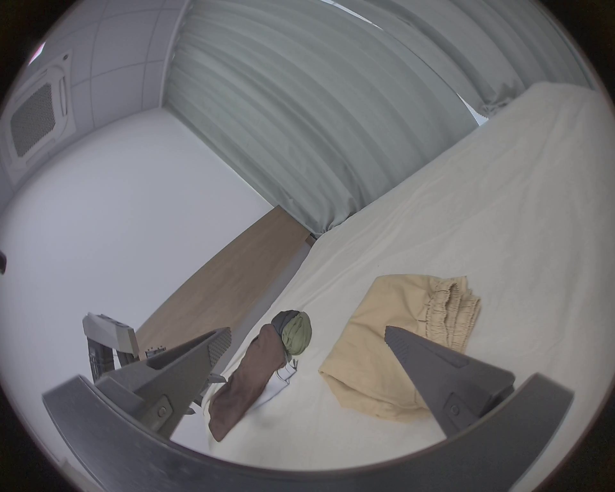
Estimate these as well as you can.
What is the distance between the camera and point (409, 121)? A rough figure will do. Answer: 0.68 m
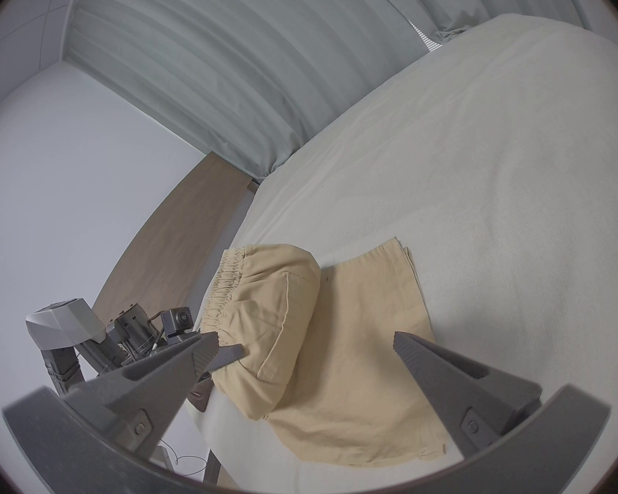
What is the distance between the camera and point (213, 325)? A rough figure will do. Answer: 0.18 m
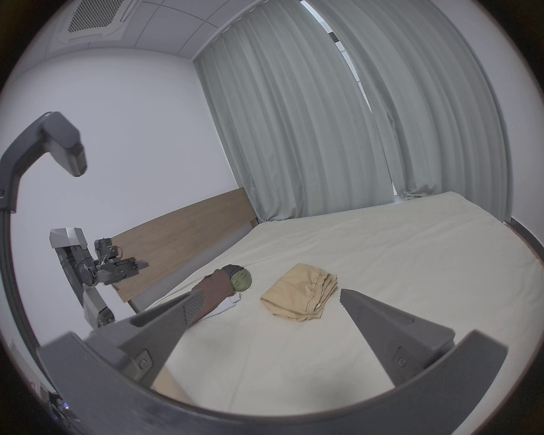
What is the distance between the camera and point (258, 198)? A rough figure will do. Answer: 1.68 m
